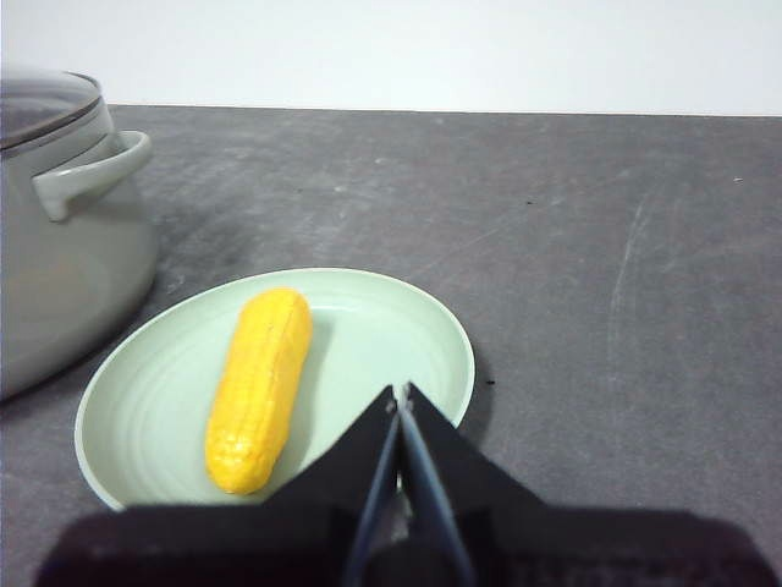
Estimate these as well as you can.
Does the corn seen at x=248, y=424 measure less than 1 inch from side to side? No
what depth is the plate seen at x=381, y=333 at Roughly 13.4 inches
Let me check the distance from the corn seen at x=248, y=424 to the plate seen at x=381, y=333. Roughly 4.6 inches
